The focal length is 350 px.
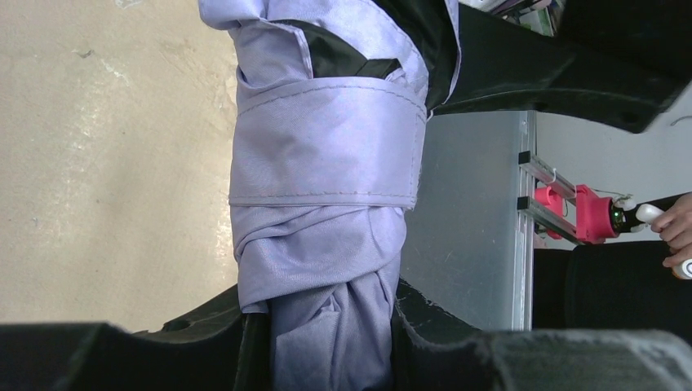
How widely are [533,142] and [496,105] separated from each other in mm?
832

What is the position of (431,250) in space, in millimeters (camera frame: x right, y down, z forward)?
(133, 89, 582)

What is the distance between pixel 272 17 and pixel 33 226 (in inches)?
12.44

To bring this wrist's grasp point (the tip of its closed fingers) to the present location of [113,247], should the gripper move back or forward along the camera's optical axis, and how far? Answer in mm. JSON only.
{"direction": "forward", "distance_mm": 166}

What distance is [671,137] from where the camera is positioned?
182.3 centimetres

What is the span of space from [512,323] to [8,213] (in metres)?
0.787

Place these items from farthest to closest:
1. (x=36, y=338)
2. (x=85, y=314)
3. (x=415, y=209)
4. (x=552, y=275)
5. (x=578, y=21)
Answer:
(x=552, y=275), (x=415, y=209), (x=85, y=314), (x=578, y=21), (x=36, y=338)

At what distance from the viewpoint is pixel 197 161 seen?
372 mm

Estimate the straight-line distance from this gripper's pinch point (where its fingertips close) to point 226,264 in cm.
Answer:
26.6

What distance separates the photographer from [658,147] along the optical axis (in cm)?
183.6

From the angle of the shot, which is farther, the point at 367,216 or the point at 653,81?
the point at 653,81

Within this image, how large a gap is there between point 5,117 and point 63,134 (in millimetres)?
37

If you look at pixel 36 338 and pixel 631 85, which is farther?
pixel 631 85

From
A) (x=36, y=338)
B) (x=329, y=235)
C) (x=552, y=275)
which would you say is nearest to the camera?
(x=36, y=338)

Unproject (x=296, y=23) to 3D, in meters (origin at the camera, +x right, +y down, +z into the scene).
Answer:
(-0.013, -0.042, 0.084)

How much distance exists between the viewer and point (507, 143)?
0.806m

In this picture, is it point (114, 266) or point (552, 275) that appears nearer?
point (114, 266)

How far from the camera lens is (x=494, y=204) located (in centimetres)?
73.3

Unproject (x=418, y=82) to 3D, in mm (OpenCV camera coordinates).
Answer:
(19, -33, 100)

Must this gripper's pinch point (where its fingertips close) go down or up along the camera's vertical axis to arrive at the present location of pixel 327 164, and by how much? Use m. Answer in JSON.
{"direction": "up", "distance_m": 0.032}

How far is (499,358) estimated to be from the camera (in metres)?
0.032

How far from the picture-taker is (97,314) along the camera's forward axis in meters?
0.301

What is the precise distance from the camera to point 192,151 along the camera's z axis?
1.213 ft

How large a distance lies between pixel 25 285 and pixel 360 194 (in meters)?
0.330

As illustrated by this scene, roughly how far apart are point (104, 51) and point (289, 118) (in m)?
0.349

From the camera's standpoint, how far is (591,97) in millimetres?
136

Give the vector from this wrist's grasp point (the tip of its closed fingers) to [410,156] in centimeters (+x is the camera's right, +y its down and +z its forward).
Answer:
(2.3, -3.5, -5.4)
